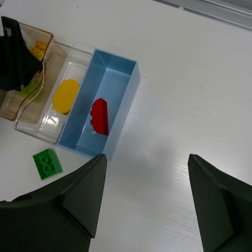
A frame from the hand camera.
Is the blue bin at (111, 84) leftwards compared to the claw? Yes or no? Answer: Yes
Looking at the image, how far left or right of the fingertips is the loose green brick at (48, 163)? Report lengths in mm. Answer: Left by 178 millimetres
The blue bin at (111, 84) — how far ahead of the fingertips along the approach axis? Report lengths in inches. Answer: 9 inches
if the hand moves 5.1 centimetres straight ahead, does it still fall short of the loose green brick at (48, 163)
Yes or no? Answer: Yes
